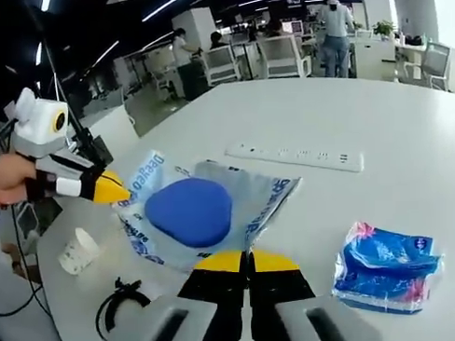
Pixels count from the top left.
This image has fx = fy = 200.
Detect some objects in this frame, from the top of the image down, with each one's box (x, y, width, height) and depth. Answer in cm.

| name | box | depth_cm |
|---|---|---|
| green potted plant | [373, 20, 20, 20] | 188.6 |
| office chair | [257, 35, 54, 43] | 206.3 |
| office chair | [202, 46, 39, 41] | 259.3 |
| white power strip | [225, 143, 139, 29] | 32.6 |
| plastic packaging bag | [114, 151, 186, 121] | 15.9 |
| blue rounded pad | [145, 178, 87, 70] | 17.6 |

